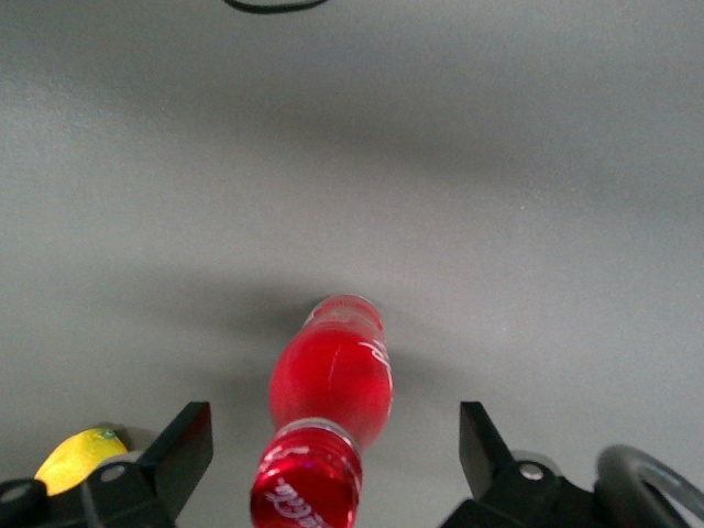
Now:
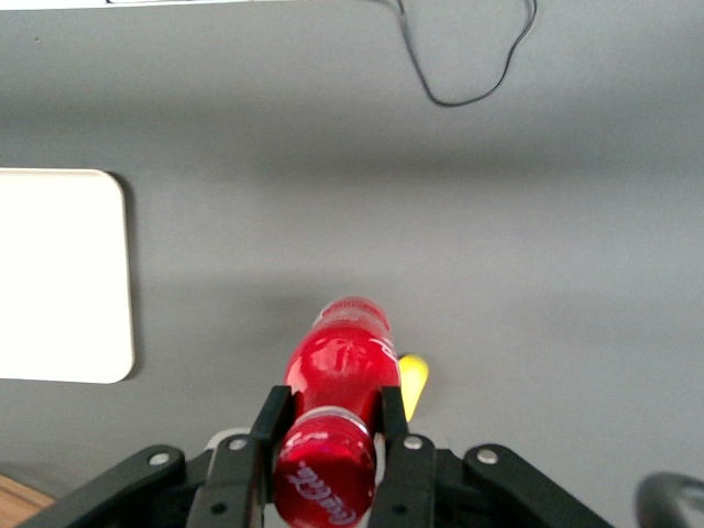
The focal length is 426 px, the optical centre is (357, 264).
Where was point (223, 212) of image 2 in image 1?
out of view
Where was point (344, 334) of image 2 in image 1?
moved
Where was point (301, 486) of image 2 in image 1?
moved
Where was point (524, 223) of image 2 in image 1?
[342, 234]
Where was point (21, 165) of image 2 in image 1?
out of view
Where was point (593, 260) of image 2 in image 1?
[451, 321]
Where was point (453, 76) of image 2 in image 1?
out of view
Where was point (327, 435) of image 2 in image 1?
moved
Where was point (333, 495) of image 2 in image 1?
moved
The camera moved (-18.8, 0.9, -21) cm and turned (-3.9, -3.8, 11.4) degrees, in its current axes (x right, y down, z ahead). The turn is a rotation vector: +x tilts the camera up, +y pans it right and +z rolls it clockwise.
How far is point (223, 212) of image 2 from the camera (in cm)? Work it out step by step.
Match in image 1: out of view, so can't triangulate
Depth ≈ 50.3 cm
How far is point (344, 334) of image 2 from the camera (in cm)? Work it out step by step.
Match in image 1: it moved, so can't triangulate
Depth ≈ 16.8 cm
